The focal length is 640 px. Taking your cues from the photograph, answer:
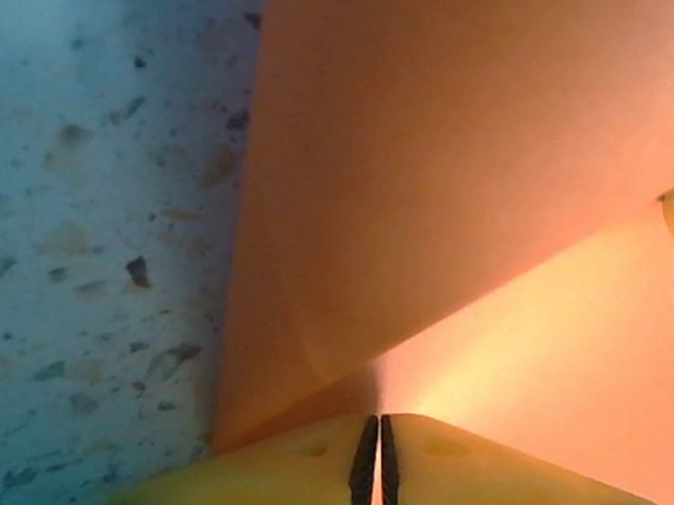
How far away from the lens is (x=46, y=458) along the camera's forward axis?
65 millimetres

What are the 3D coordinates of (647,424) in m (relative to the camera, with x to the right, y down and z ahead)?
(0.079, 0.044, 0.162)

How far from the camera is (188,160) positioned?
58 millimetres

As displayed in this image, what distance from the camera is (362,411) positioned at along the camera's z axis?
3.66 inches

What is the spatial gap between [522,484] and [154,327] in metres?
0.043

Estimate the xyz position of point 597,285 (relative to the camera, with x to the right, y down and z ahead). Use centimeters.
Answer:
(4.8, 0.6, 11.5)

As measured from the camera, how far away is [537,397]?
0.122 m

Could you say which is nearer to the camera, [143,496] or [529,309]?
[143,496]

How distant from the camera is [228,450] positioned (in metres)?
0.079

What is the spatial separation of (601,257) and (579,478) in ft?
0.167

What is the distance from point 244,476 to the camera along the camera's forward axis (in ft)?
0.239

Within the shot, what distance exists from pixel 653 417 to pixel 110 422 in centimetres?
14.4

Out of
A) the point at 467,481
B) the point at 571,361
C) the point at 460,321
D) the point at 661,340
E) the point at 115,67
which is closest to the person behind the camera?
the point at 115,67

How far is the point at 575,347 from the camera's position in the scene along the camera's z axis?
0.396ft

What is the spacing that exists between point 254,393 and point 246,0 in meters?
0.044

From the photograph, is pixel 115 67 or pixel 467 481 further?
pixel 467 481

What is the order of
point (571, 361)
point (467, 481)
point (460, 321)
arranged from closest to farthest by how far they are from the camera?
1. point (467, 481)
2. point (460, 321)
3. point (571, 361)

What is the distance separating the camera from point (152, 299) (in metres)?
0.063

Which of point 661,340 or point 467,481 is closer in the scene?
point 467,481

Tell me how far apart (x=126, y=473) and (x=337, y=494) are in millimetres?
23

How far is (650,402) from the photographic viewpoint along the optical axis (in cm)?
15.6

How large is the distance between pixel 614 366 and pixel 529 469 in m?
0.073

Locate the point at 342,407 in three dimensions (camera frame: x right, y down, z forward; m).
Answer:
(0.001, 0.021, 0.089)
